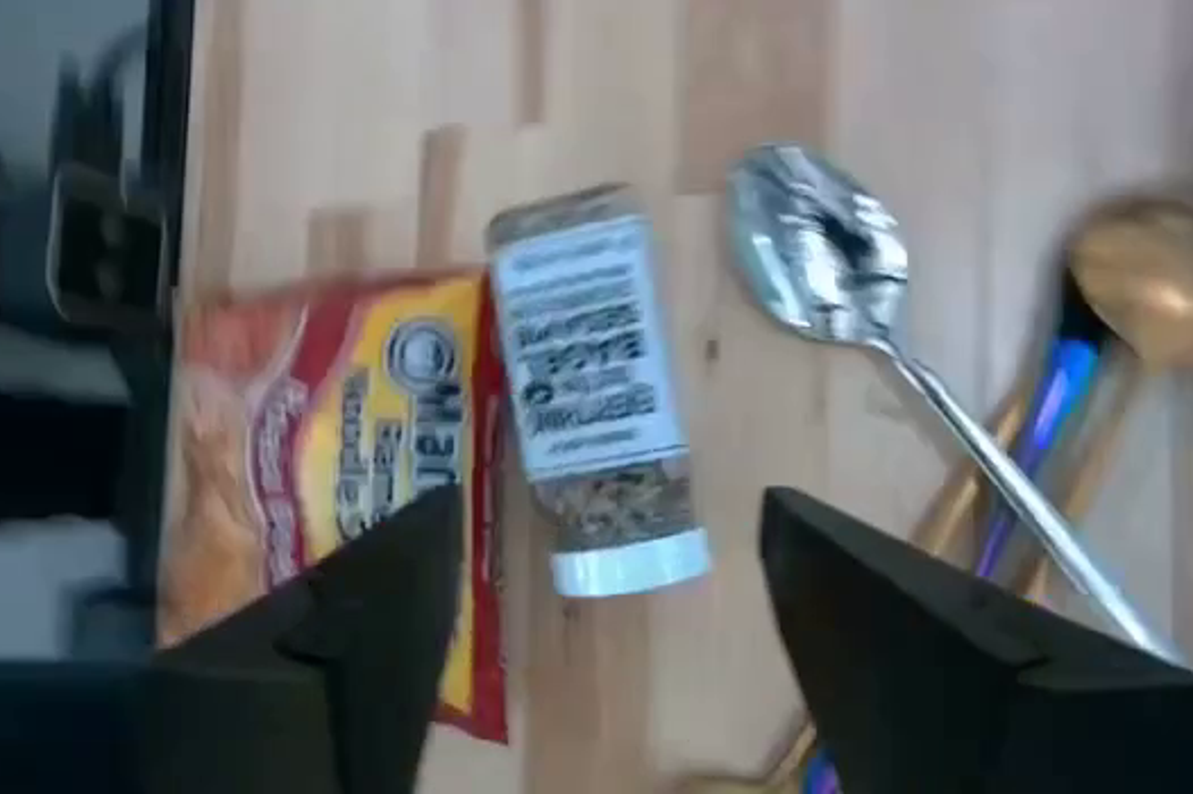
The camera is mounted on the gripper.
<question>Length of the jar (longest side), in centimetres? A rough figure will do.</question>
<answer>approximately 11 centimeters</answer>
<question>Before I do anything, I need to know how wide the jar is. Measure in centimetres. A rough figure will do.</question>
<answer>approximately 4 centimeters</answer>
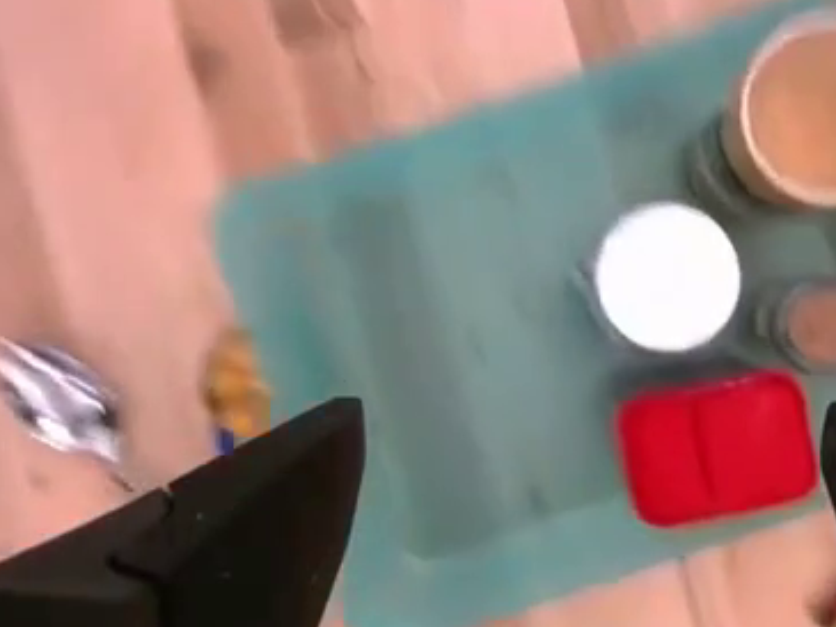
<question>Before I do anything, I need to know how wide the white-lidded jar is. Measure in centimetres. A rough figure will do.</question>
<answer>approximately 5 centimeters</answer>
